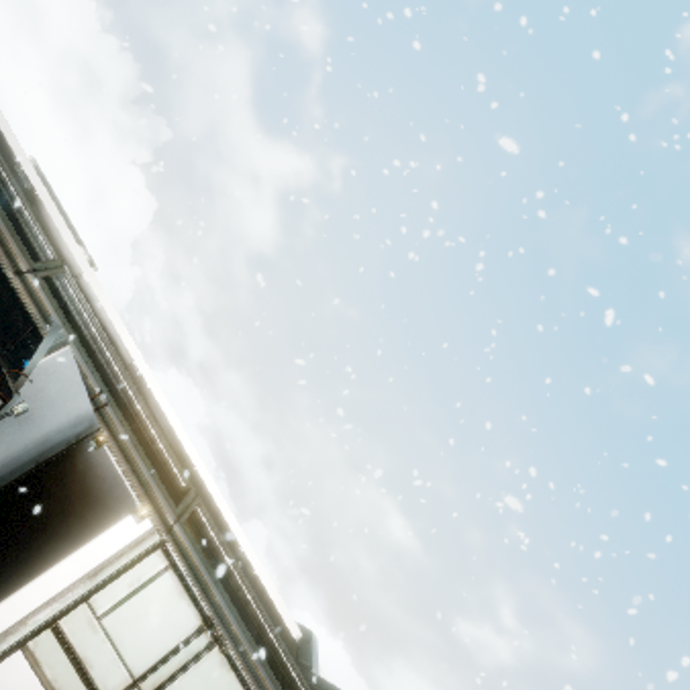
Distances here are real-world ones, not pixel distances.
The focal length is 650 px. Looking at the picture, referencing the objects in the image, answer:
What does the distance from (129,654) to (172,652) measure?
1.63ft

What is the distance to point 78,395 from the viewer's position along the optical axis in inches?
264

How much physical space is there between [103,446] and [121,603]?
1.76 meters

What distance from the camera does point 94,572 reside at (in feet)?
22.8

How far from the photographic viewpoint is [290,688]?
10021 mm

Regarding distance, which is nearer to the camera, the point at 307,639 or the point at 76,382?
the point at 76,382

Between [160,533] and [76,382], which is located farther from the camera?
[160,533]

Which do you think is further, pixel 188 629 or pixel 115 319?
pixel 115 319

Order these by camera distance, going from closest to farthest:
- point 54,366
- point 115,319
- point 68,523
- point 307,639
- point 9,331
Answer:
point 54,366
point 68,523
point 115,319
point 307,639
point 9,331

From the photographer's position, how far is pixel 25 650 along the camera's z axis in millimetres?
6316

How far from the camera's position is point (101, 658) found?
6713mm

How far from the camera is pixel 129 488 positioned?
7313 mm

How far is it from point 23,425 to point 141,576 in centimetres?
220

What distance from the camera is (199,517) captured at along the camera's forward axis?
365 inches

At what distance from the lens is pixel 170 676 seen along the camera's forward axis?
709 centimetres

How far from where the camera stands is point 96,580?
6.95 meters

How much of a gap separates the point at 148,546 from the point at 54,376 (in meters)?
2.35

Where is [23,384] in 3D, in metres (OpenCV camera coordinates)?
(-3.28, 0.40, 6.15)

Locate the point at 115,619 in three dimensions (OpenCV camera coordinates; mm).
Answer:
(-2577, 3038, 6858)

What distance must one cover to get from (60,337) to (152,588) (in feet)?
10.1

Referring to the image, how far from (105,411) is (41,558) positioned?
1.84 m

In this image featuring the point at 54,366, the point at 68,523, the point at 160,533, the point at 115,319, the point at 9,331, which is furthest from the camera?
the point at 9,331

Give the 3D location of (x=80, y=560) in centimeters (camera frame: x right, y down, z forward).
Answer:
(-300, 242, 689)
